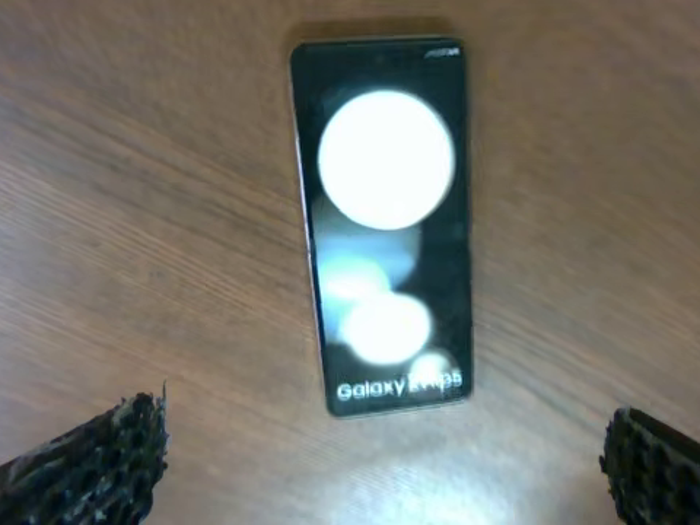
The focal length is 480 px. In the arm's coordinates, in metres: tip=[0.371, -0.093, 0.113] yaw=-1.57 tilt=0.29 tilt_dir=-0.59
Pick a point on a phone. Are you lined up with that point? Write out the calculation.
Phone: at (379, 88)
Spot straight below the gripper: (349, 283)
Gap right in the picture ≈ 0.012 m
Gap up in the picture ≈ 0.081 m
Picture right, in the arm's axes = (cos(yaw), sin(yaw)) = (cos(-1.57), sin(-1.57)) = (0.001, -1.000)
Picture up, in the arm's axes = (-sin(yaw), cos(yaw)) = (1.000, 0.001)
Move = gap right × picture right + gap up × picture up = 0.012 × (0.001, -1.000) + 0.081 × (1.000, 0.001) = (0.081, -0.012) m
Goal = tip + move = (0.371, -0.093) + (0.081, -0.012) = (0.452, -0.105) m
Length of the move = √(0.081² + (-0.012)²) = 0.082 m
Lined up (within 0.02 m)? 0.082 ≥ 0.02, so no
